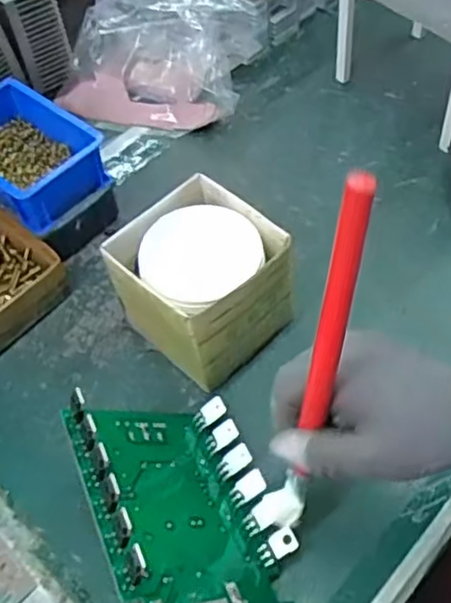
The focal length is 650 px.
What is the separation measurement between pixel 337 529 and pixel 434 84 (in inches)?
21.43

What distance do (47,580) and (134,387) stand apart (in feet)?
0.52

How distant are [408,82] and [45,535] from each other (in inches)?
24.53

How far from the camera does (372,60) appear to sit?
77.7 centimetres

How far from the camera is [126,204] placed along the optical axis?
2.184 ft

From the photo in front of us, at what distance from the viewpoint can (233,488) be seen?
1.566ft

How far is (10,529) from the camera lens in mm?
493

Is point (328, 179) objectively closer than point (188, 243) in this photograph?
No

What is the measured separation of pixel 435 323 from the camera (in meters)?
0.56

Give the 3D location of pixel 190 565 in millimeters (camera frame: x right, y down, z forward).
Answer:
(-21, 163, 409)

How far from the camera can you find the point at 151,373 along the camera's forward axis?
22.03 inches

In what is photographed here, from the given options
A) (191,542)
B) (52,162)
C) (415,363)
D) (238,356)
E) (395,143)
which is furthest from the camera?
(395,143)

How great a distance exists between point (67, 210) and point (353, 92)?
369 mm

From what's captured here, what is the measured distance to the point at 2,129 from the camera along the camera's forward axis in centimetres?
65.7

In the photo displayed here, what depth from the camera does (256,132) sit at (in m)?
0.72

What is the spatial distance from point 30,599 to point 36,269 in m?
0.28

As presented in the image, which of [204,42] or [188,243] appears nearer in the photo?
[188,243]

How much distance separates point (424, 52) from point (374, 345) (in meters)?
0.55

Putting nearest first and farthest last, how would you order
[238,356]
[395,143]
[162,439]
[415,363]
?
[415,363] → [162,439] → [238,356] → [395,143]

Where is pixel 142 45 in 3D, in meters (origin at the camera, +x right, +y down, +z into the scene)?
(-0.093, -0.288, 0.723)

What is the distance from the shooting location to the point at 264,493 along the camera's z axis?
18.25 inches

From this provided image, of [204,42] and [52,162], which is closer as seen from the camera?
[52,162]

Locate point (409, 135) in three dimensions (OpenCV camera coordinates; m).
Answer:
(0.202, -0.181, 0.702)
